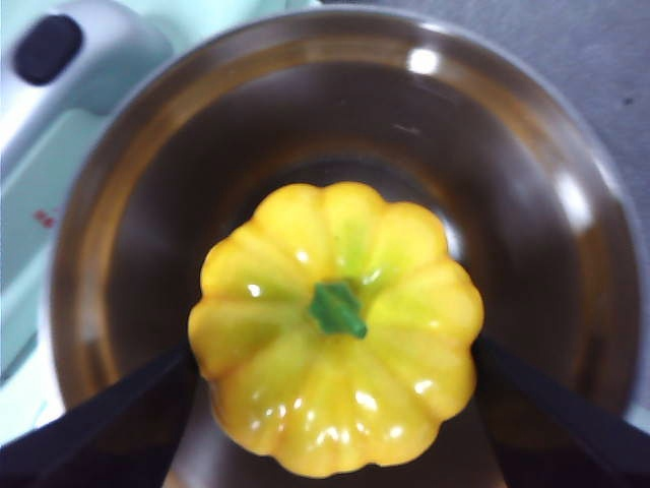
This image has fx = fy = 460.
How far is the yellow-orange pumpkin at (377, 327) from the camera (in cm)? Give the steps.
Physical size ≈ 6.7 cm
Edge pixels: (189, 335), (481, 323)
Size in the image = √((481 - 189)² + (335 - 323)²) = 292 px
Depth = focal length × physical size / size in the image = 460 × 6.7 / 292 = 10.6 cm
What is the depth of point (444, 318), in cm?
10.2
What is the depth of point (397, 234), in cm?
10.9
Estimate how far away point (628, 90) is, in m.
0.27
